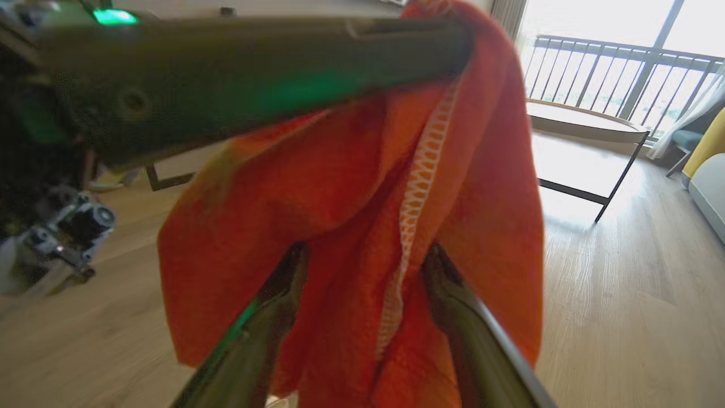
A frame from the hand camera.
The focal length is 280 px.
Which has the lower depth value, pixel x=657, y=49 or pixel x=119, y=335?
Pixel x=119, y=335.
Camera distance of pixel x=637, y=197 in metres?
1.60 m.
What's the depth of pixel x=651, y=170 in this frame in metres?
2.12 m.
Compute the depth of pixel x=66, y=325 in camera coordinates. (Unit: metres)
0.62 m.
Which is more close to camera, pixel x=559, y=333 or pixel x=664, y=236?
Pixel x=559, y=333.
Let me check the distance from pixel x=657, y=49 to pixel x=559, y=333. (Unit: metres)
3.14 m.
